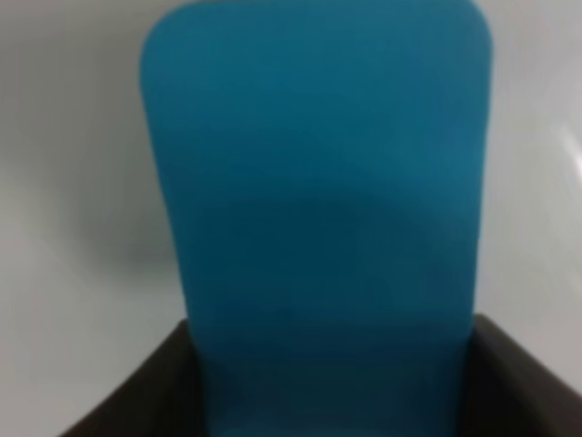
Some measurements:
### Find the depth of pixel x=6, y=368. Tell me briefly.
I'd say 6.8 in.

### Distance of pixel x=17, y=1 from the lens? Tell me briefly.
About 5.6 in.

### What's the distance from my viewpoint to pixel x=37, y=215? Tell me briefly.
Depth: 6.3 in.

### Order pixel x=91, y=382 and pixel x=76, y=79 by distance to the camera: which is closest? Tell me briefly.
Pixel x=76, y=79, it seems.

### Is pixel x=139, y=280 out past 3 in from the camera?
Yes

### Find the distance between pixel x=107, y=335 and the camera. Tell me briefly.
I'd estimate 6.6 in.

